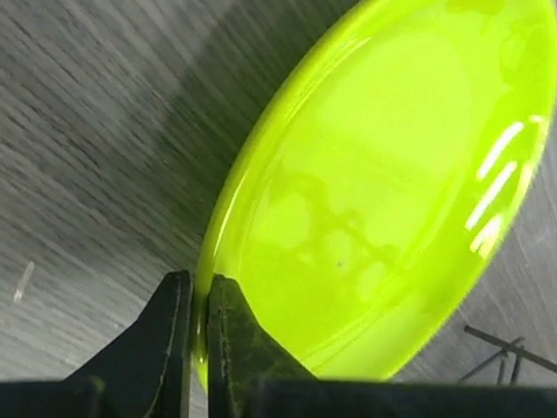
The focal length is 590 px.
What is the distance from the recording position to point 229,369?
0.086 metres

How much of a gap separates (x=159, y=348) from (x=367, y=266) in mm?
127

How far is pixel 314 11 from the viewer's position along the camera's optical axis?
6.02 inches

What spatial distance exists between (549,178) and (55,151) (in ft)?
0.737

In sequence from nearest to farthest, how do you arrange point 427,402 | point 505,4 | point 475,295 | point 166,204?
point 427,402, point 166,204, point 505,4, point 475,295

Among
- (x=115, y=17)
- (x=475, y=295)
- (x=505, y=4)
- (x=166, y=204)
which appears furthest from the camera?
(x=475, y=295)

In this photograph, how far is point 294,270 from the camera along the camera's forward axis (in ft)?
0.618

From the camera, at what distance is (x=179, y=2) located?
0.420 ft

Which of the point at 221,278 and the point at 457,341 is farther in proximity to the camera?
the point at 457,341

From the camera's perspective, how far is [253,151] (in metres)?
0.135

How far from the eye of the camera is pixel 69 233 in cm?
13.6

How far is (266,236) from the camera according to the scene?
17.2 centimetres

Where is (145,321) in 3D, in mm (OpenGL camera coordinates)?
(-25, -21, -108)

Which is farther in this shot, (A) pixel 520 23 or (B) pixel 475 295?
(B) pixel 475 295

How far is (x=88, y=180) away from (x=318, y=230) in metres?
0.078

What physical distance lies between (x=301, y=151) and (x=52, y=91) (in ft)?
0.234

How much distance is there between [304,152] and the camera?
16.7 centimetres

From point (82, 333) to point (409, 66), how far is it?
0.118 m

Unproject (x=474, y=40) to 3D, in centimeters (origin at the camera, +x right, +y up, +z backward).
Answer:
(5.7, 5.0, -18.3)

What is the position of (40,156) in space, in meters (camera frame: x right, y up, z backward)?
(-0.052, 0.011, -0.123)

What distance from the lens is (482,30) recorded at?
18.2 centimetres

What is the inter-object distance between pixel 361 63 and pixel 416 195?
0.062 metres
